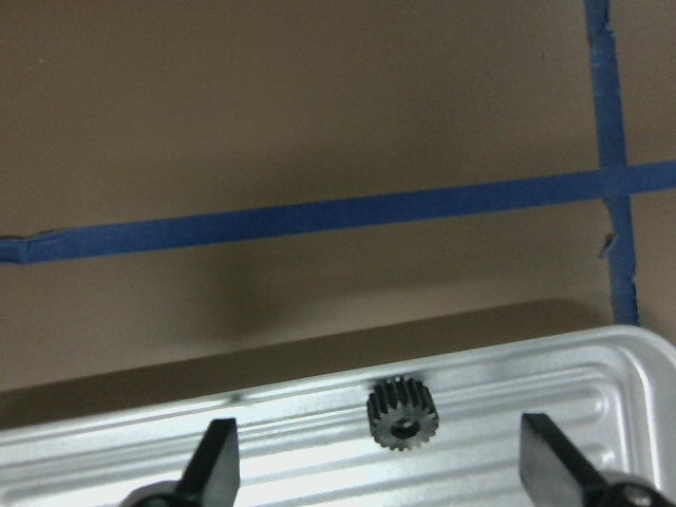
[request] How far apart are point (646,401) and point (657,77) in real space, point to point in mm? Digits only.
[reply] 114
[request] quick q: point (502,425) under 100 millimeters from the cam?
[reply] No.
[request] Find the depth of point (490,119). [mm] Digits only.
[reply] 169
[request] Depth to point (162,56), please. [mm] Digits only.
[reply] 162
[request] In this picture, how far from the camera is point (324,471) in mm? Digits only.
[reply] 168
